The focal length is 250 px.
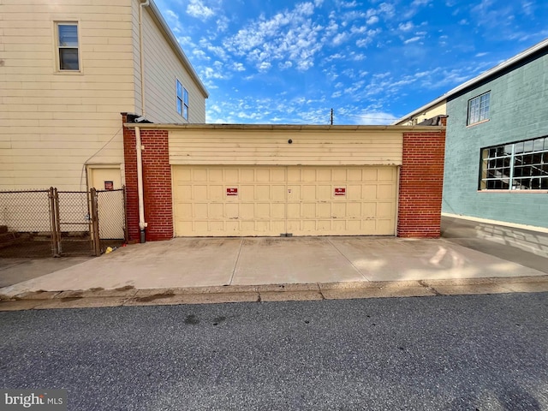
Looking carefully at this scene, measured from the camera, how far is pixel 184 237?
780cm

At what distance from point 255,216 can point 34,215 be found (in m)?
6.82

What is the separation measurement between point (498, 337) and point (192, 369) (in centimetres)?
344

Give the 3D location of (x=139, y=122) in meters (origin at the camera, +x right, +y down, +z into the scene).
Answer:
(-4.03, -2.49, 7.40)

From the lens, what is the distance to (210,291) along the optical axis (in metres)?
4.14

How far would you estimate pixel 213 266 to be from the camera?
526cm

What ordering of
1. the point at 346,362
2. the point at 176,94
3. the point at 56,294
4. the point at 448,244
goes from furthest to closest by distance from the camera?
the point at 176,94 → the point at 448,244 → the point at 56,294 → the point at 346,362

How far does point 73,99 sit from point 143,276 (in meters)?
6.37

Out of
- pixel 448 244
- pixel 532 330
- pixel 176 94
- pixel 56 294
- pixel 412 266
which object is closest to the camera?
pixel 532 330

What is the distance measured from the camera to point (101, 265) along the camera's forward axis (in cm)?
535

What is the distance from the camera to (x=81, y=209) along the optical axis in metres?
7.62

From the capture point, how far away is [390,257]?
5.80m

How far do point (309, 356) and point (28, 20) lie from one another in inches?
446

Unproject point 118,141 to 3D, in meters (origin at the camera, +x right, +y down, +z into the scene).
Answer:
(-4.72, -1.94, 7.48)

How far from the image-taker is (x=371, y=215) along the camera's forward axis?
26.0 feet

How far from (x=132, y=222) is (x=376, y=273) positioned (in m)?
6.88

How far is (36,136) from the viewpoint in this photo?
7.45 meters

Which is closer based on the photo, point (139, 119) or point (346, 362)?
point (346, 362)

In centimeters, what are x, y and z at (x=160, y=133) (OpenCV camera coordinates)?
(-340, -217, 738)

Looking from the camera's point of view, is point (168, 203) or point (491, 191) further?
point (491, 191)

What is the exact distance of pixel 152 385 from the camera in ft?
7.23

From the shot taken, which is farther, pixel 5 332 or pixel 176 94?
pixel 176 94

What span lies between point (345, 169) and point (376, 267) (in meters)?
3.64
